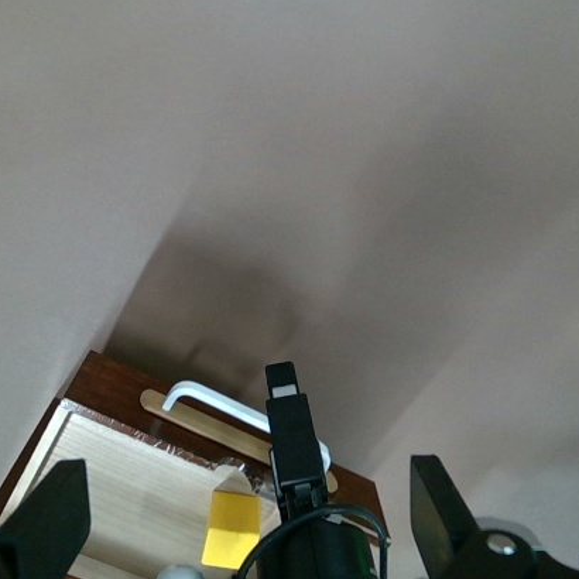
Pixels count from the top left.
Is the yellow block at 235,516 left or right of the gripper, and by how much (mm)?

left 37

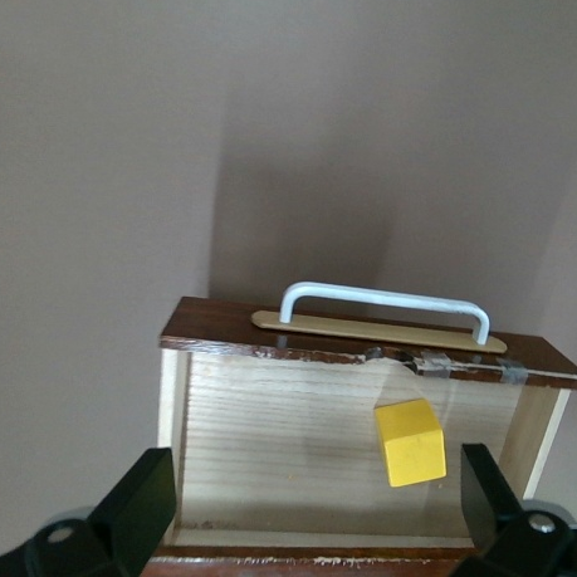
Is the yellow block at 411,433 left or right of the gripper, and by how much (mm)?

right 62

